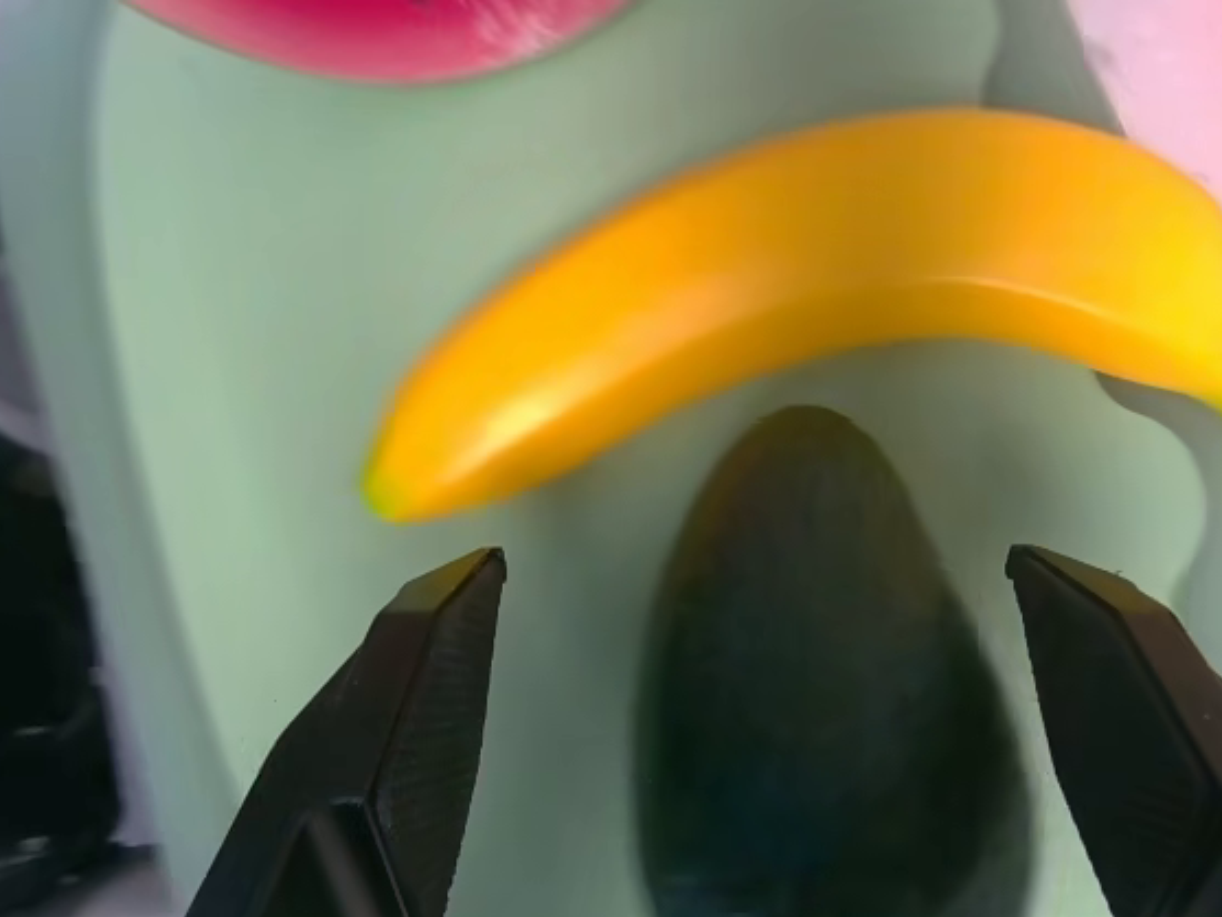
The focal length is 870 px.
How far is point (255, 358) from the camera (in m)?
0.168
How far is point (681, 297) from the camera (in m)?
0.139
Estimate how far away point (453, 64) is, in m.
0.164
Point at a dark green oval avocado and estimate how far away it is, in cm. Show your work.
Pixel: (817, 659)
Edge pixels: (639, 680), (997, 680)
Size in the image = 997 - 639 = 358 px
Physical size ≈ 6.3 cm
Depth = focal length · physical size / size in the image = 870 · 6.3 / 358 = 15.3 cm
